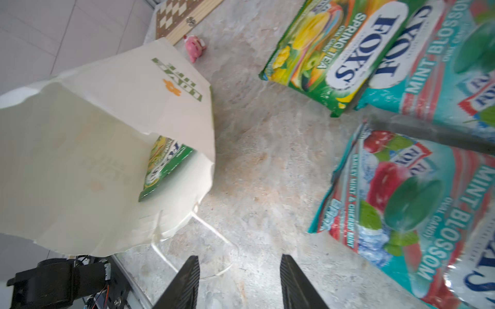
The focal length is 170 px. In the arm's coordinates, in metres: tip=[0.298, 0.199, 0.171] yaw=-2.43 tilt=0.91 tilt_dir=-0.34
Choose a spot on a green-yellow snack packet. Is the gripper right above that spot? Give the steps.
Green-yellow snack packet: at (165, 165)
Where the gripper would land: (301, 240)
Offset right in the picture ~ -0.178 m
Offset up in the picture ~ 0.100 m
Picture right, in the arm's axes = (cos(yaw), sin(yaw)) = (cos(-2.43), sin(-2.43)) = (-0.757, -0.653)
Picture up, in the arm's axes = (-sin(yaw), cos(yaw)) = (0.653, -0.757)
Move = offset right * picture right + offset up * picture up = -0.178 * (-0.757, -0.653) + 0.100 * (0.653, -0.757) = (0.200, 0.041) m
New position = tip + move = (0.298, 0.199) + (0.200, 0.041) = (0.498, 0.240) m
Length of the move = sqrt(0.200**2 + 0.041**2) = 0.204 m
Lined up (within 0.02 m)? 0.204 >= 0.02, so no
